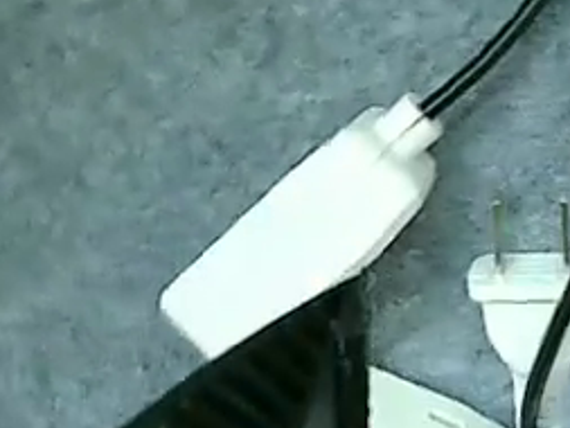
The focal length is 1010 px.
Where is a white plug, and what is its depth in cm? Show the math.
Pixel: (352, 197)
Opposite edges: (195, 343), (433, 120)
Apparent size = sqrt((433 - 195)^2 + (343 - 120)^2) = 326 px
Real size: about 6.3 cm
Distance from the camera = focal length * real size / apparent size = 1010 * 6.3 / 326 = 19.5 cm
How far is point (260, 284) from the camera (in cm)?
19.0
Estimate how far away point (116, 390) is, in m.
0.23
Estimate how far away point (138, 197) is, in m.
0.22
